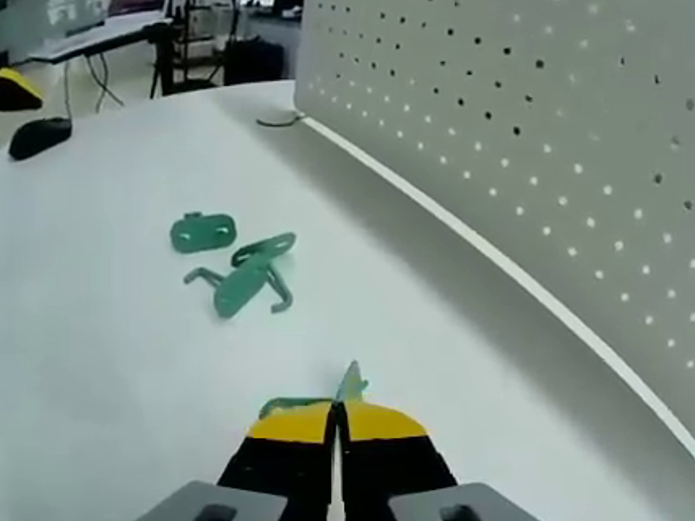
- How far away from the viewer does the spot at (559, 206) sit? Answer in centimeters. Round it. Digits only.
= 20
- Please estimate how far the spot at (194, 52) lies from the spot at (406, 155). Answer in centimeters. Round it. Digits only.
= 461
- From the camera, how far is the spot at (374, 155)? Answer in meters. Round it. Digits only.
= 0.33
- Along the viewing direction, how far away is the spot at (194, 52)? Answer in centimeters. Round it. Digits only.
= 352
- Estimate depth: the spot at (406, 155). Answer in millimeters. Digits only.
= 297
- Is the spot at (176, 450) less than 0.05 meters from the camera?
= No
